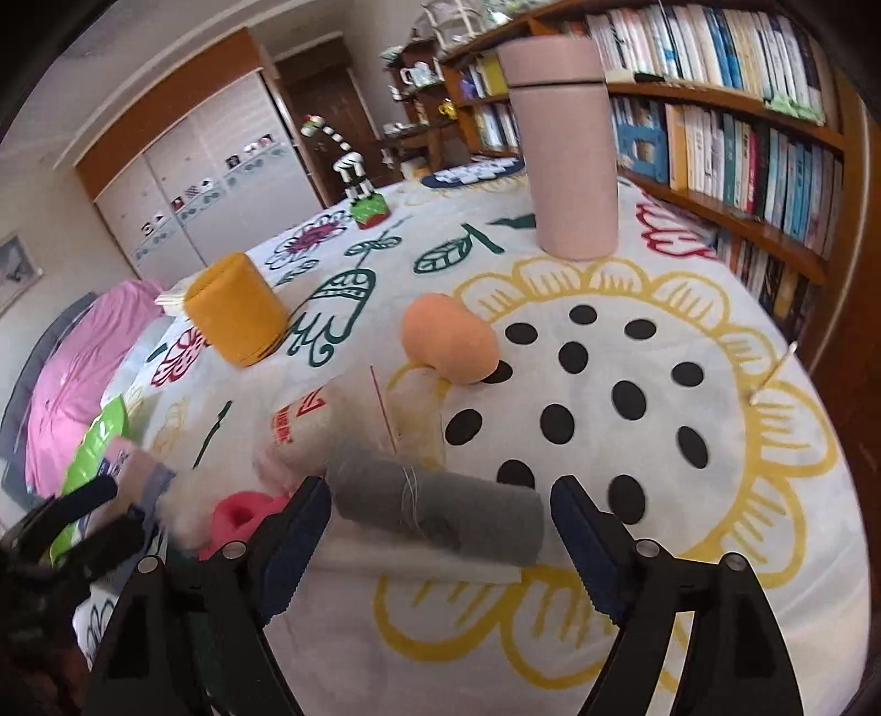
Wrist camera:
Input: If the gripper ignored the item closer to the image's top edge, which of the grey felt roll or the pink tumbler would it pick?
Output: The grey felt roll
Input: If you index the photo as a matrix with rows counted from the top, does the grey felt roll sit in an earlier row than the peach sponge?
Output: No
